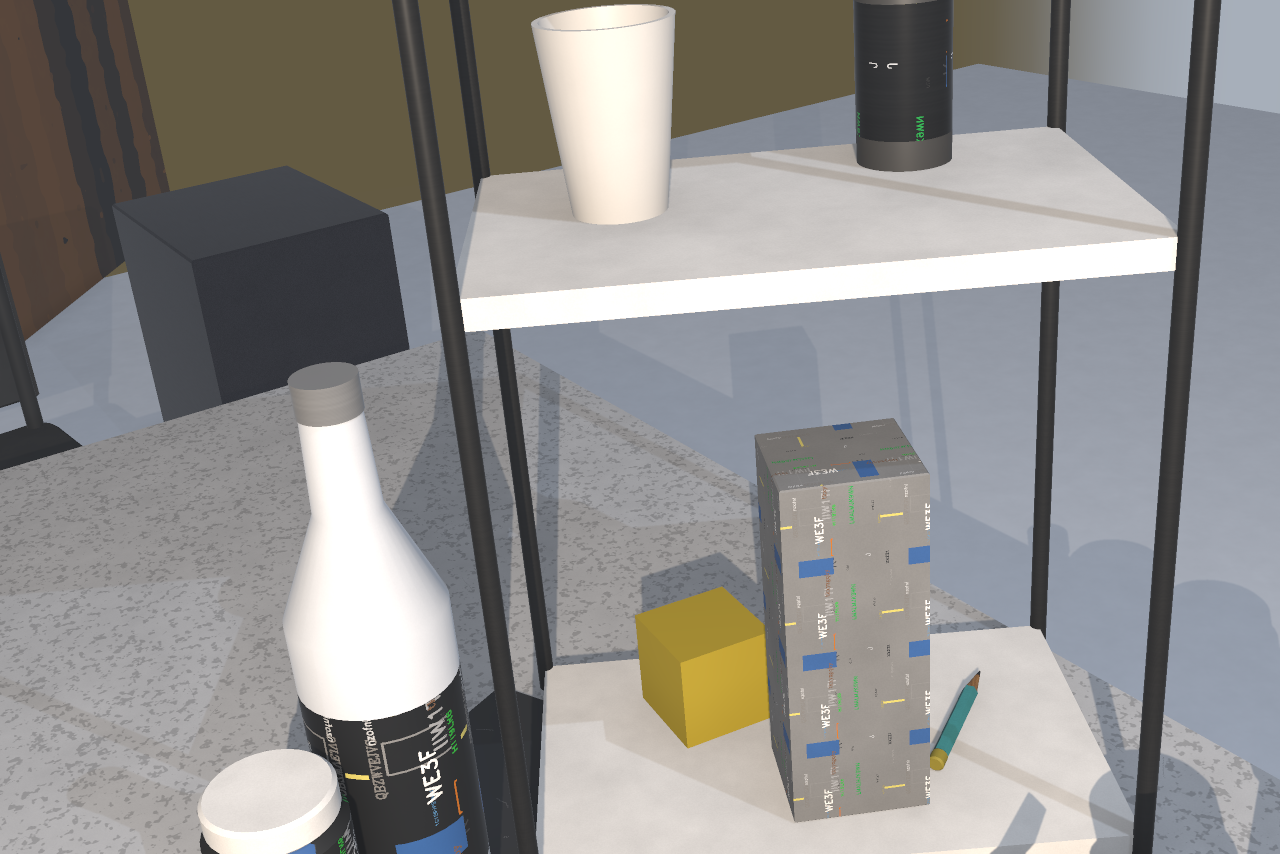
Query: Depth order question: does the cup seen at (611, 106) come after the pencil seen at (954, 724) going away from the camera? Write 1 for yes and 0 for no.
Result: 0
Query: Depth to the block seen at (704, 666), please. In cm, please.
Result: 82.2
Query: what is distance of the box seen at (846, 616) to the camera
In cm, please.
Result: 72.4
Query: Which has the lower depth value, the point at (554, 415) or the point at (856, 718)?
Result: point at (856, 718)
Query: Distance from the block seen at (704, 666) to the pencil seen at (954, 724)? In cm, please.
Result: 14.3
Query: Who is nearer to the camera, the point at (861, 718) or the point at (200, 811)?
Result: point at (200, 811)
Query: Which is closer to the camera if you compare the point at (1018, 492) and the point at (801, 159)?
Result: point at (801, 159)
